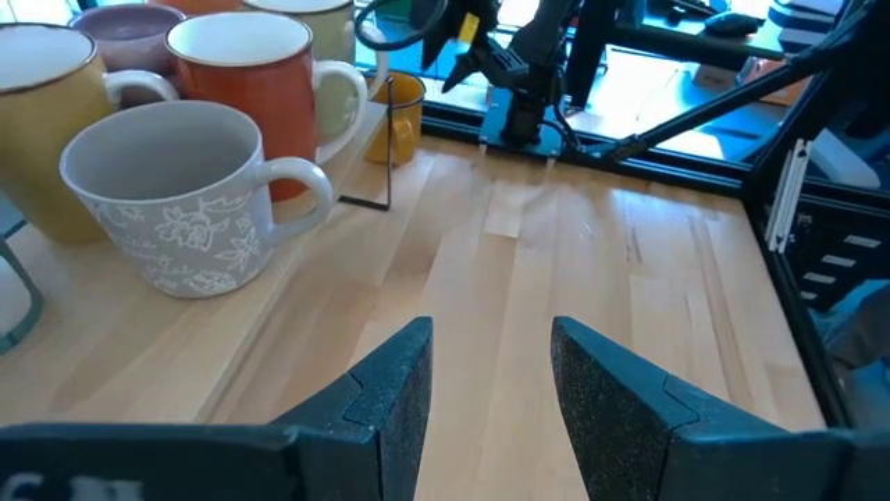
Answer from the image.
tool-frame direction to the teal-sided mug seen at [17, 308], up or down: down
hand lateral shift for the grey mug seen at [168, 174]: left by 7.5 inches
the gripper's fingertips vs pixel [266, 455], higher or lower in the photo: higher
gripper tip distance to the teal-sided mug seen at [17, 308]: 9.8 inches
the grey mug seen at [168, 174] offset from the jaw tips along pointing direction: 7.6 inches
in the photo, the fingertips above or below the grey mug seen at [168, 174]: below
